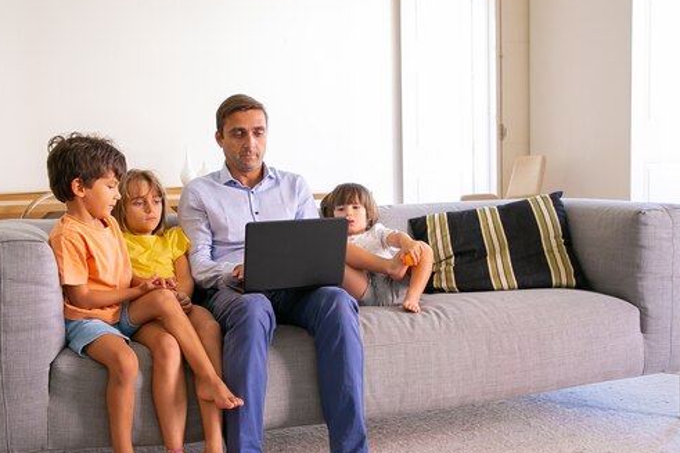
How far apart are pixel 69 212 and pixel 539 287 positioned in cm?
145

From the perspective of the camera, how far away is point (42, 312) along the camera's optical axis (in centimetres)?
198

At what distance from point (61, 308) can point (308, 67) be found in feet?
14.1

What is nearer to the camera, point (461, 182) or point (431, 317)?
point (431, 317)

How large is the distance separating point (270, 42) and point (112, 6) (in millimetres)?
1083

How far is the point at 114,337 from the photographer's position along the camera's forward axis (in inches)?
79.8

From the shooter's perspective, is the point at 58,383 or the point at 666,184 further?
the point at 666,184

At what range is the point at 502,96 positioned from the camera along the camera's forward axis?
18.4ft

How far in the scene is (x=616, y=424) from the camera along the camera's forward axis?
2538 millimetres

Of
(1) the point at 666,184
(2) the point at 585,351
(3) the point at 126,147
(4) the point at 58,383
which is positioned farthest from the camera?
(3) the point at 126,147

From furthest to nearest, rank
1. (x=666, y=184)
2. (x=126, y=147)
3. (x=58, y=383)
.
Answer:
(x=126, y=147) > (x=666, y=184) > (x=58, y=383)

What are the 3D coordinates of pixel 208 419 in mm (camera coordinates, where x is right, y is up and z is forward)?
(-312, -457, 2007)

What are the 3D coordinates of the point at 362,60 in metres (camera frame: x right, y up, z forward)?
(0.16, 1.21, 6.24)

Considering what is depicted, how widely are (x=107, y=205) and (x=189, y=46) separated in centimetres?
385

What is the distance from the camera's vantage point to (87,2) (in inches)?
222

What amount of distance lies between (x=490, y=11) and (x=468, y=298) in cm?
440

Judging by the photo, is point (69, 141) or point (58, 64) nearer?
point (69, 141)

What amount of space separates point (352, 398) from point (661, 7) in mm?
3583

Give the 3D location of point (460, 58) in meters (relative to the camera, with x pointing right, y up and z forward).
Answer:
(0.91, 1.26, 6.43)

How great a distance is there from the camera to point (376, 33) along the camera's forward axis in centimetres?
629

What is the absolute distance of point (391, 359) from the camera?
2218 millimetres

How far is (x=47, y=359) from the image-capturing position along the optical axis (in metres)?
1.99

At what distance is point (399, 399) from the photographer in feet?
7.31
